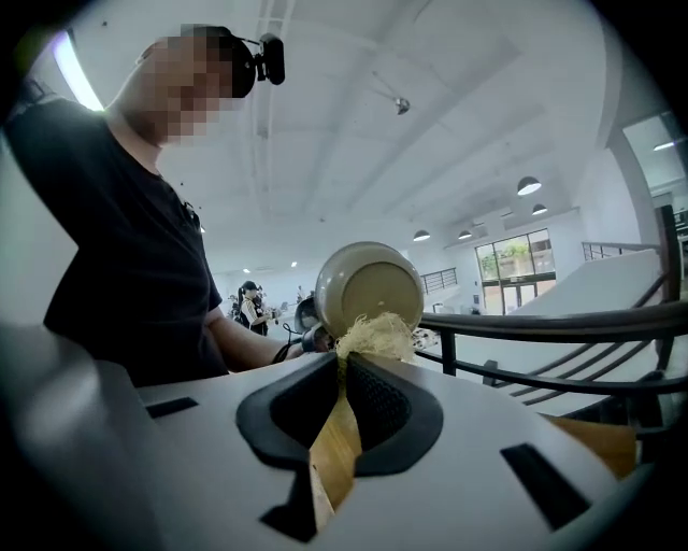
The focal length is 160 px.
please estimate depth for the point at column 356, row 169 -> about 10.8 feet
Say how far the point at column 407, row 220 is from the point at column 356, row 169. -> about 10.8 feet
Could you tell me how far apart the point at column 445, row 325 and the point at column 374, row 185 really are? -> about 13.7 feet
Please tell me the depth of the point at column 445, row 325 as seen from the camera. -> about 2.1 feet
What's the distance from my viewpoint to the point at column 212, row 166? -> about 6.9 feet
Tell me how far it is between the point at column 364, row 338 and the point at column 312, row 321. -> about 2.5 feet
distance from camera to the point at column 312, row 321? -> about 2.7 feet
